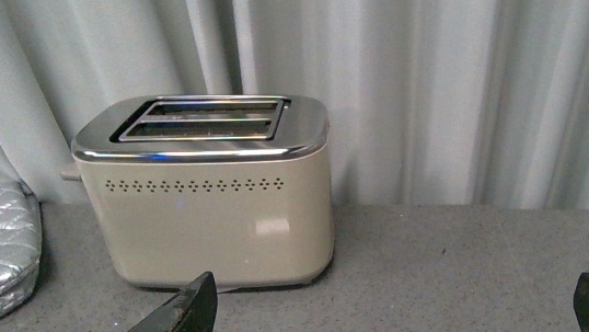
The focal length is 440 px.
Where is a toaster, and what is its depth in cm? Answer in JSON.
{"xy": [212, 183], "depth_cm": 40.8}
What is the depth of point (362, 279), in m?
0.505
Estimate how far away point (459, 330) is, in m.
0.440
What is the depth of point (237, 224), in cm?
43.2
